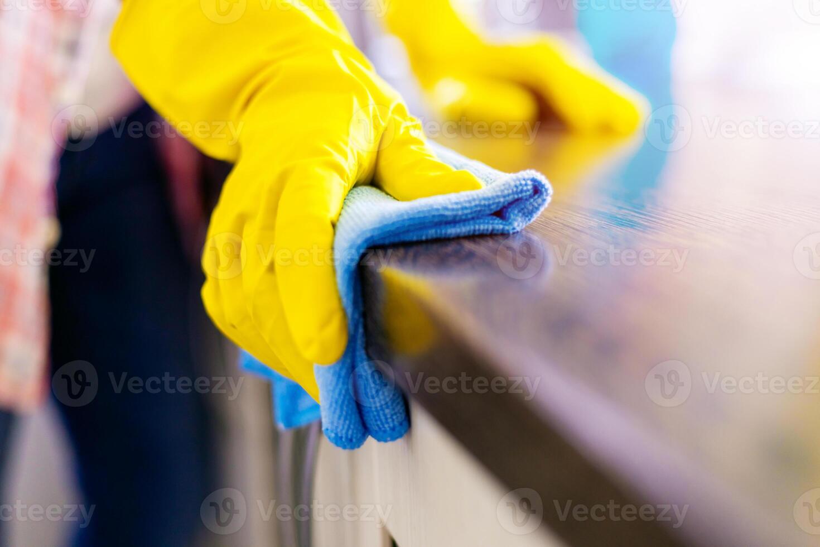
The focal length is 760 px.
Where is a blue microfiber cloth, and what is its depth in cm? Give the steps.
Pixel: (388, 227)
Opposite edges: (299, 424), (479, 163)
Size in pixels = sqrt((479 - 299)^2 + (424 - 163)^2) = 317 px
Actual size: about 13.5 cm
Depth = focal length * actual size / size in pixels = 760 * 13.5 / 317 = 32.4 cm
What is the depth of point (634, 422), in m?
0.20
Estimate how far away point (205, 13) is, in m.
0.44
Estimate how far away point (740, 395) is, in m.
0.21
